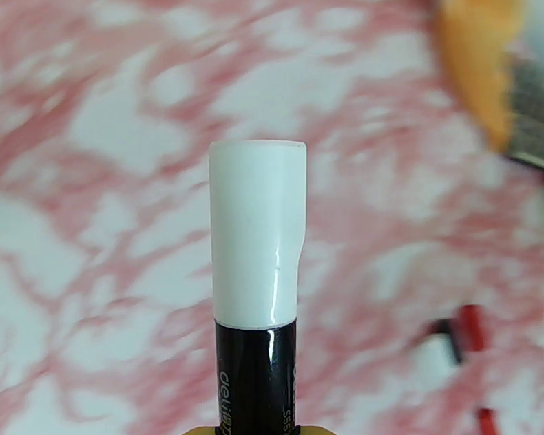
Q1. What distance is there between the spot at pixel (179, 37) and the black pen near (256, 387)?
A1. Approximately 13.1 in

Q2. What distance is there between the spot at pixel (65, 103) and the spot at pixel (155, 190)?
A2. Approximately 3.5 in

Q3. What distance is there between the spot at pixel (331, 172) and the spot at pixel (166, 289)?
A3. Approximately 6.1 in

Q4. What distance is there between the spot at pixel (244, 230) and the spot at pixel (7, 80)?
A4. Approximately 11.2 in

